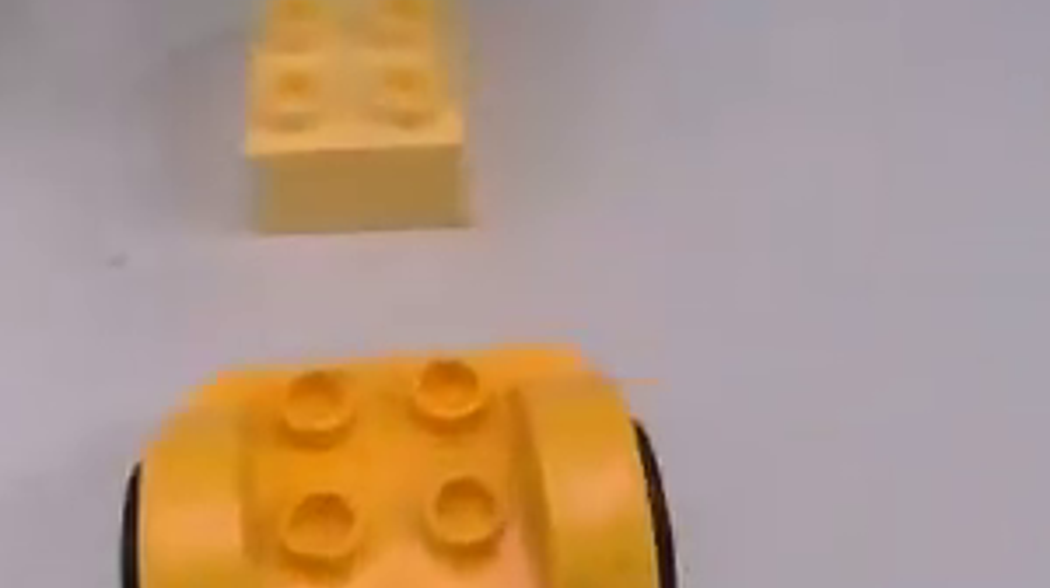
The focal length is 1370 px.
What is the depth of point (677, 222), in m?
0.213
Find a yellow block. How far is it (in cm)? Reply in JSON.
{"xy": [358, 110], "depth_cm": 20.6}
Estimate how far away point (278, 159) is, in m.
0.202
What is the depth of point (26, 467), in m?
0.187
